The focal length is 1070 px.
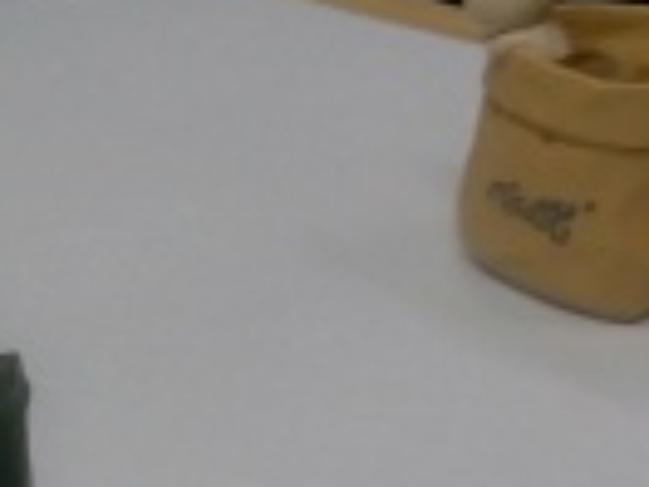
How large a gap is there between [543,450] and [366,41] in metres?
0.342

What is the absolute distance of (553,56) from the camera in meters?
0.319

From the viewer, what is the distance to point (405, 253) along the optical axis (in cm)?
37.5

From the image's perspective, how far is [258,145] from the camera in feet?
1.522

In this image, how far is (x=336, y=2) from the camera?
0.710 meters

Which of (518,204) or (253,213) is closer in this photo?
(518,204)

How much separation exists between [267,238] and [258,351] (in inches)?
2.86

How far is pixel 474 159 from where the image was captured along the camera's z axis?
349 mm

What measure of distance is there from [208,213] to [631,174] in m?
0.166

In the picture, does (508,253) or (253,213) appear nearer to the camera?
(508,253)

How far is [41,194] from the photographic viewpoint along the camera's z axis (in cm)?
43.1

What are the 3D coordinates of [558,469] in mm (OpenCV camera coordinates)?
(60, 58, 270)

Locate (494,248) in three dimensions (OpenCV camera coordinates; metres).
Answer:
(0.055, 0.002, 0.346)

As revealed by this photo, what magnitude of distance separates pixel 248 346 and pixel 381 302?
48 mm

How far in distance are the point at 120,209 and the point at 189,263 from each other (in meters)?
0.055

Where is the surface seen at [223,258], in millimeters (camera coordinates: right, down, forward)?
(-35, 6, 379)

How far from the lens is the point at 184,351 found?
0.328 m

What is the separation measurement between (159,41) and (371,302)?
11.58 inches

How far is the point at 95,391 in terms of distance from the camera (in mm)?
311

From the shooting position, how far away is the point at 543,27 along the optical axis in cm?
31.9
